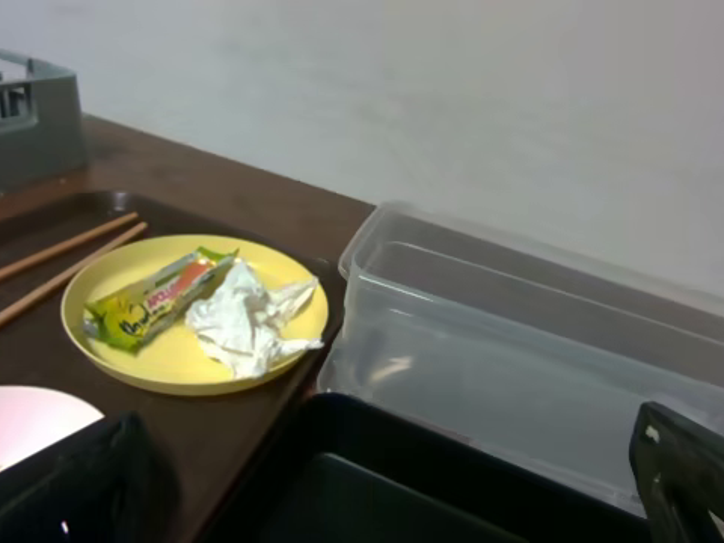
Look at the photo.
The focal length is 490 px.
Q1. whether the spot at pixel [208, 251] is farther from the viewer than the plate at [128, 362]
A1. yes

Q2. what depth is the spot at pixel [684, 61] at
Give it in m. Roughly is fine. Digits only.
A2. 0.47

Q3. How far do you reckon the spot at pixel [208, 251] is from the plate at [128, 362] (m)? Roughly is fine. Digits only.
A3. 0.14

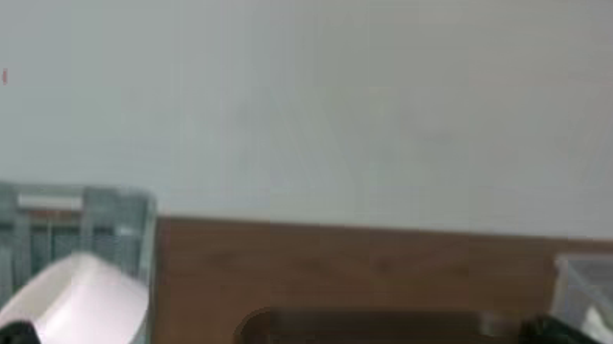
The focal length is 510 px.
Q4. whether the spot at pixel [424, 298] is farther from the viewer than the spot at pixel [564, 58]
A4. no

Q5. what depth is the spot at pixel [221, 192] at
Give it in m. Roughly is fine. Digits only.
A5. 0.65

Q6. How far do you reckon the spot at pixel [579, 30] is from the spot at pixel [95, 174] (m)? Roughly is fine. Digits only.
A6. 0.64

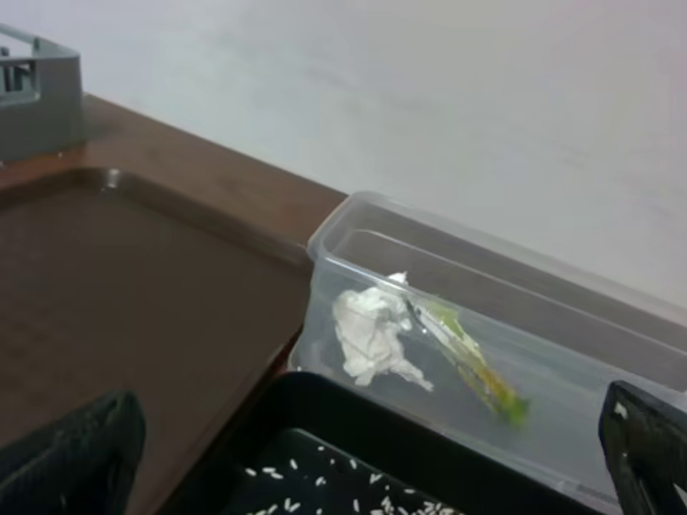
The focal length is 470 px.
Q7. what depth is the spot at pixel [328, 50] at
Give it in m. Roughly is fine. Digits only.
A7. 0.58

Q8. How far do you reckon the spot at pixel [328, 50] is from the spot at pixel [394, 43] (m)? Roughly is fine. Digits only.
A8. 0.08

